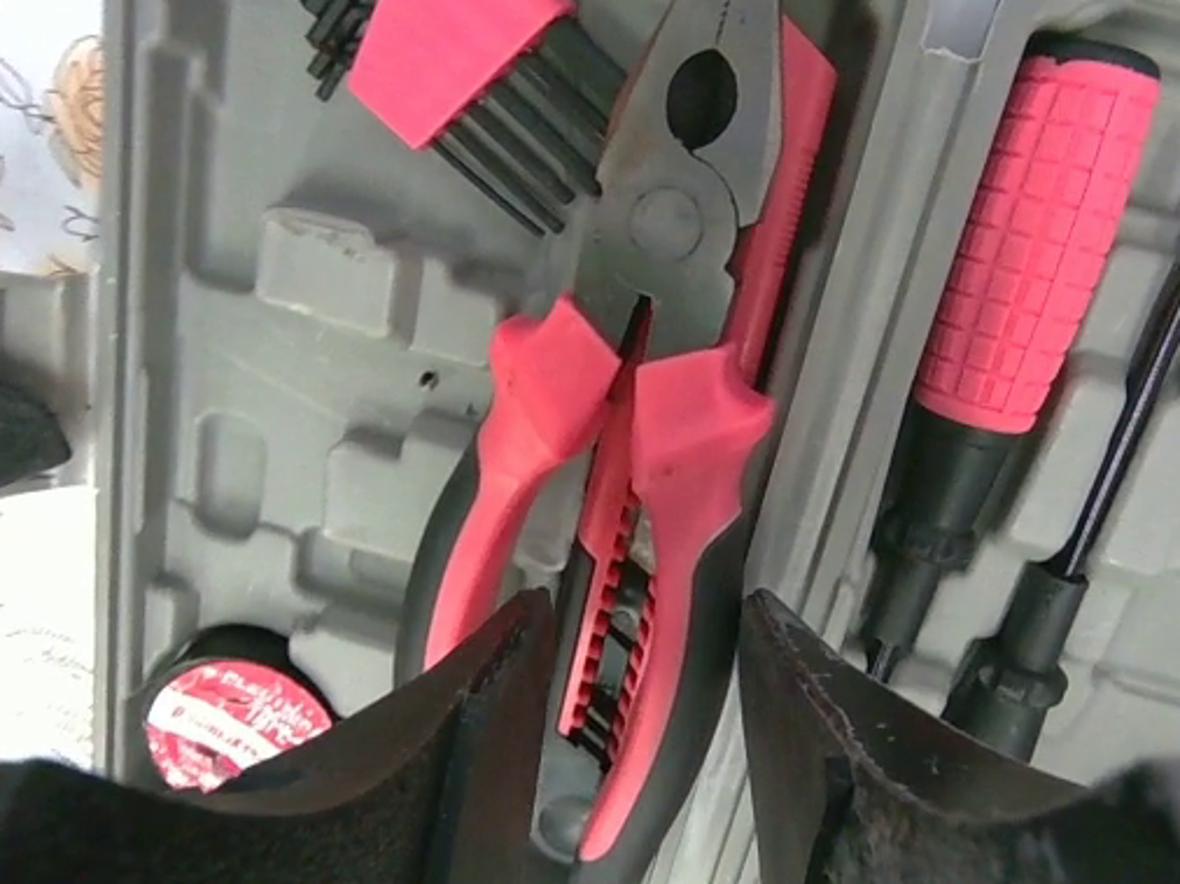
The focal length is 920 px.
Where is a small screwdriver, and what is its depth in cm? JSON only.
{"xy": [1076, 120], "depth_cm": 12.1}
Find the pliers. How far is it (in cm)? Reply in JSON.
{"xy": [635, 369], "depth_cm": 13.4}
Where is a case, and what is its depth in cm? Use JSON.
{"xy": [308, 283], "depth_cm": 15.7}
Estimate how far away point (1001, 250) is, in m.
0.130
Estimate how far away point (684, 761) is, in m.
0.144
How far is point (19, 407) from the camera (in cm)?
14.9
